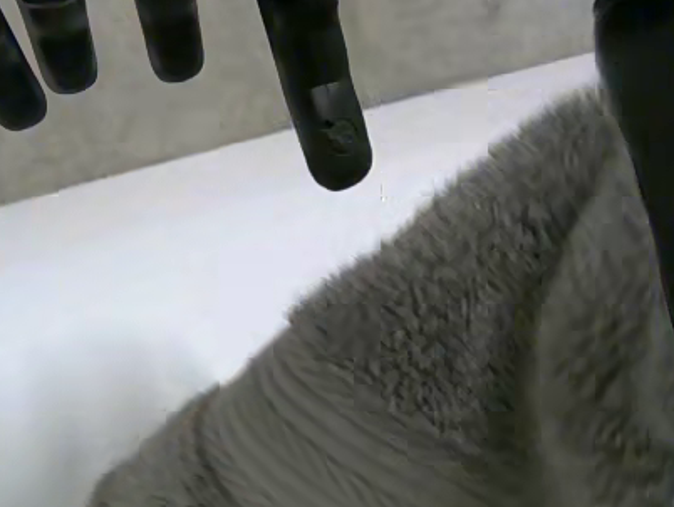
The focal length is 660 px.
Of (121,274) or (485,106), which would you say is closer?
(121,274)

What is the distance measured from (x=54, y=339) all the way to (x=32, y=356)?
0.02 meters

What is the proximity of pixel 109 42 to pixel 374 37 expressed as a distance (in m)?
0.27

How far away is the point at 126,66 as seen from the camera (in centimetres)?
58.3

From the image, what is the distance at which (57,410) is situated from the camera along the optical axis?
29.2cm

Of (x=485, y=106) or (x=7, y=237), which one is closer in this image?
(x=7, y=237)

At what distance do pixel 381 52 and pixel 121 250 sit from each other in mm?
373

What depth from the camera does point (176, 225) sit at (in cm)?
47.7

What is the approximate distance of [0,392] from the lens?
1.021 ft

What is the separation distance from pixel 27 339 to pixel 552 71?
0.62m

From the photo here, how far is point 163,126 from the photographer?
616 mm

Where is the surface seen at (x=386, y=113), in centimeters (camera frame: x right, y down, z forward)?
(4.9, -14.1, 68.0)

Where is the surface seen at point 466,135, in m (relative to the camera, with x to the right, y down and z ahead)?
(0.109, -0.100, 0.577)

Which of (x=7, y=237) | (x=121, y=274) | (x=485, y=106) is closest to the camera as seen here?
(x=121, y=274)

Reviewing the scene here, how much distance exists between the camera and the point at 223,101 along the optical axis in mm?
634

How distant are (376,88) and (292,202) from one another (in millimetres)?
264

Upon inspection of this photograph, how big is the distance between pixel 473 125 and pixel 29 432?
1.489 ft

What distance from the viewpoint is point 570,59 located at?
30.99 inches

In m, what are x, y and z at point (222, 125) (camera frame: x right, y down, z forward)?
(-0.113, -0.125, 0.641)

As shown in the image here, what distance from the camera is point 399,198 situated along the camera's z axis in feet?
1.54

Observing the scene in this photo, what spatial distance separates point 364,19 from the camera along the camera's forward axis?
26.45 inches

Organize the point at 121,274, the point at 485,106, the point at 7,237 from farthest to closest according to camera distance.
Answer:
the point at 485,106, the point at 7,237, the point at 121,274
